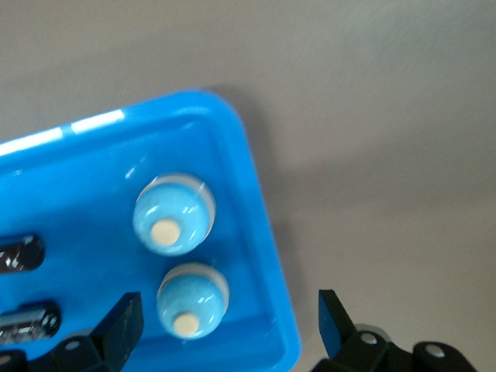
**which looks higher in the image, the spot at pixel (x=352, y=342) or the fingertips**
the fingertips

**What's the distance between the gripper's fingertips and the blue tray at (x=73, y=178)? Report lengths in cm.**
17.5

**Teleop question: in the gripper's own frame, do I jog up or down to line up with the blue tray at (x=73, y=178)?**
up

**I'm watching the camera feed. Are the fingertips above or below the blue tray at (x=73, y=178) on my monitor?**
below

